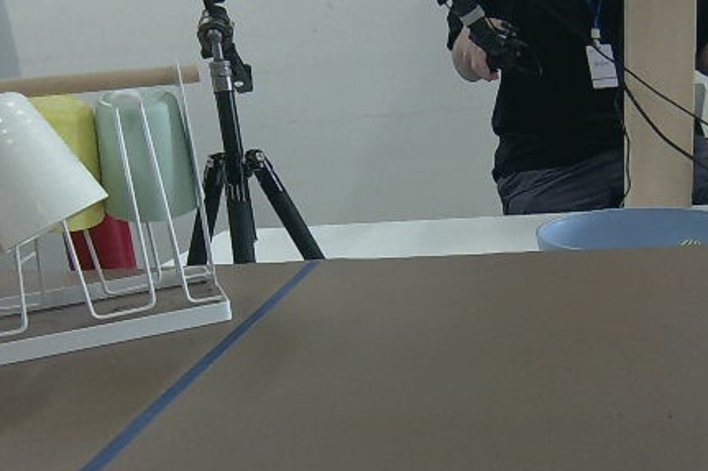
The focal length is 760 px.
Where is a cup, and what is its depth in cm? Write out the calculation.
Position in the image: (143, 138)
Edges: (139, 89), (154, 220)
Size in pixels = sqrt((154 - 139)**2 + (220 - 89)**2) = 132 px
Real size ~ 9.0 cm
Distance = focal length * real size / size in pixels = 760 * 9.0 / 132 = 51.8 cm
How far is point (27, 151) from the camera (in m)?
0.470
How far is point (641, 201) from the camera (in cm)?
119.8
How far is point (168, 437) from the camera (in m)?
0.373
